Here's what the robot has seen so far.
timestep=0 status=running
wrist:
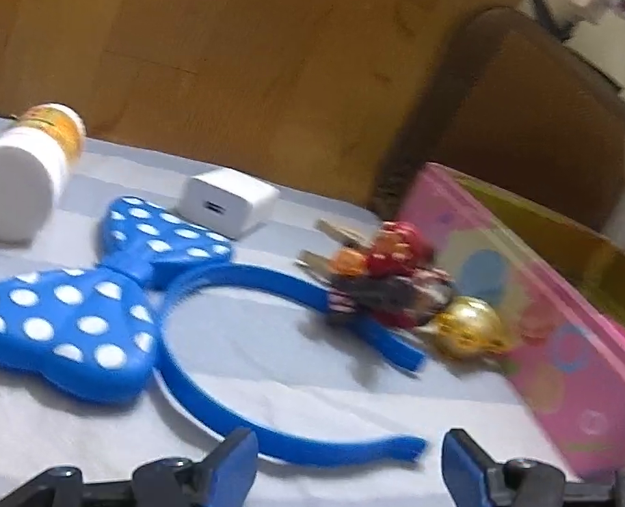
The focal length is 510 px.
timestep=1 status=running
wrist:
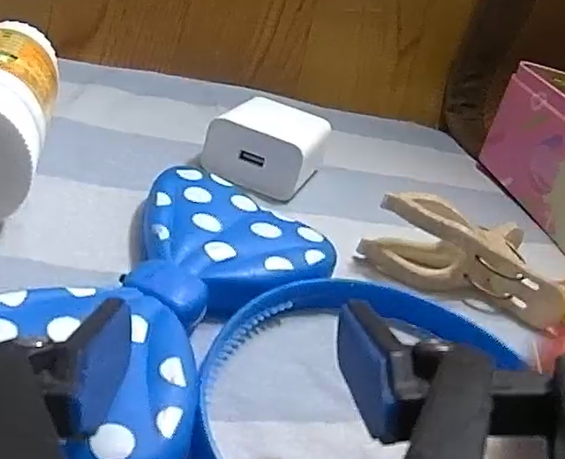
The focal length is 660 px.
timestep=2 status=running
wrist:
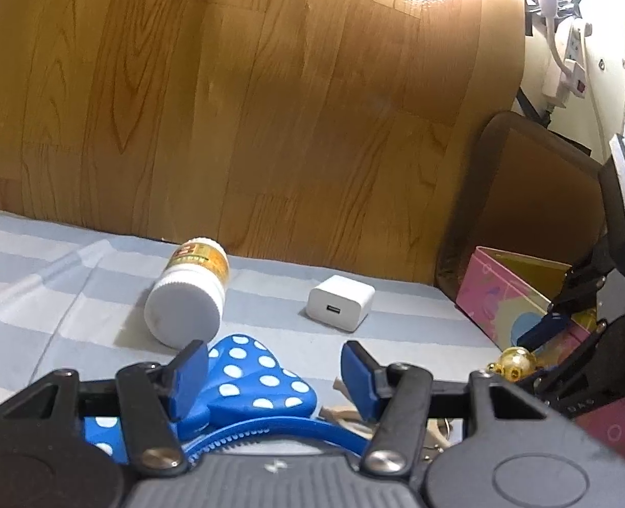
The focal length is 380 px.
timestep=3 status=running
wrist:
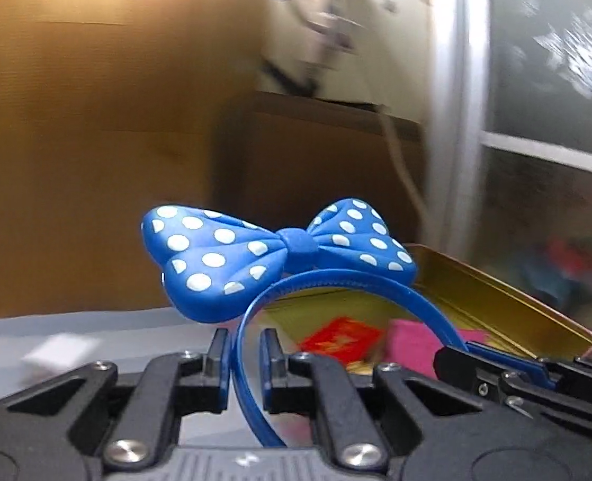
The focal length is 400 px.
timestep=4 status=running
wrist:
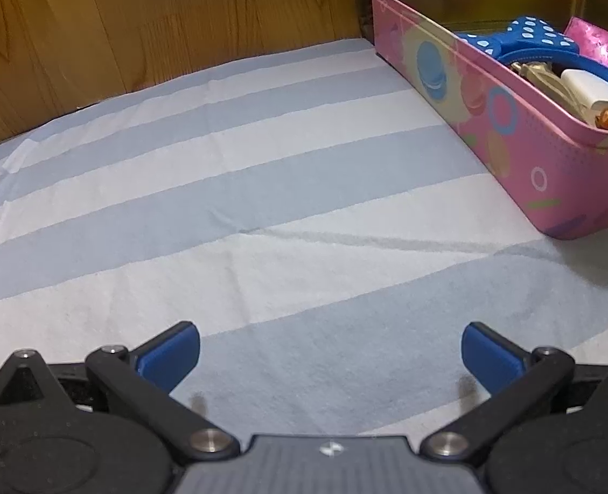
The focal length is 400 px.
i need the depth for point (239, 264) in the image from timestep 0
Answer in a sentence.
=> The z-distance from the camera to point (239, 264) in the image from timestep 0 is 10.5 inches.
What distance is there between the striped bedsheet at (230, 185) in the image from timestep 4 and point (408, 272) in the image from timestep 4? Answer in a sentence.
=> The distance from the striped bedsheet at (230, 185) in the image from timestep 4 to point (408, 272) in the image from timestep 4 is 5.1 inches.
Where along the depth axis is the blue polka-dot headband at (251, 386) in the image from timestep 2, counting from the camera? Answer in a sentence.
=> The blue polka-dot headband at (251, 386) in the image from timestep 2 is at a depth of 7.7 inches.
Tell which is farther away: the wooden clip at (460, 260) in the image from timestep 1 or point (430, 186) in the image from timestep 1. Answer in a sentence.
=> Between point (430, 186) in the image from timestep 1 and the wooden clip at (460, 260) in the image from timestep 1, the one that lies farther from the camera is point (430, 186) in the image from timestep 1.
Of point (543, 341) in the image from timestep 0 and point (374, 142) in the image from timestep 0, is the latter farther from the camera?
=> yes
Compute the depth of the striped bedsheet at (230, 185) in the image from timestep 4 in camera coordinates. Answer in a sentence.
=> The striped bedsheet at (230, 185) in the image from timestep 4 has a depth from the camera of 10.0 inches.
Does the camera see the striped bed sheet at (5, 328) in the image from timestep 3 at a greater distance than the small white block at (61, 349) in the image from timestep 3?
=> yes
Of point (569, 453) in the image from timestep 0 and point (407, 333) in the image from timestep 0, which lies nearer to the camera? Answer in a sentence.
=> For point (569, 453) in the image from timestep 0 versus point (407, 333) in the image from timestep 0, closer to the camera is point (569, 453) in the image from timestep 0.
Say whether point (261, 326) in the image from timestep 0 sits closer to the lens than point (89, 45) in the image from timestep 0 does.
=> yes
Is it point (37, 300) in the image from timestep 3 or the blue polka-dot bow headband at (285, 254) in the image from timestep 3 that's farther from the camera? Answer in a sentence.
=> Between point (37, 300) in the image from timestep 3 and the blue polka-dot bow headband at (285, 254) in the image from timestep 3, the greater distance from the camera belongs to point (37, 300) in the image from timestep 3.
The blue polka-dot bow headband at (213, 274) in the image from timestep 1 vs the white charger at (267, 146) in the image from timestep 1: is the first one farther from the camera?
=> no
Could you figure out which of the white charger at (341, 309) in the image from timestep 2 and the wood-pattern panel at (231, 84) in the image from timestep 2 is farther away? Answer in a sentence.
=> For the white charger at (341, 309) in the image from timestep 2 versus the wood-pattern panel at (231, 84) in the image from timestep 2, the deeper object is the wood-pattern panel.
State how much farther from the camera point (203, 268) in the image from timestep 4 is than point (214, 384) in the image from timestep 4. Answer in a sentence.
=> With point (214, 384) in the image from timestep 4 set to zero depth, point (203, 268) in the image from timestep 4 sits at 1.8 inches.
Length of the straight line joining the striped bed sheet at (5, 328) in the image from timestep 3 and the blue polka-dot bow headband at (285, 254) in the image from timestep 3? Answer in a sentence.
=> The Euclidean distance from the striped bed sheet at (5, 328) in the image from timestep 3 to the blue polka-dot bow headband at (285, 254) in the image from timestep 3 measures 14.0 inches.
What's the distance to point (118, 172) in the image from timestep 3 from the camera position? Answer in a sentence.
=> Measured from the camera, point (118, 172) in the image from timestep 3 is 15.8 inches away.
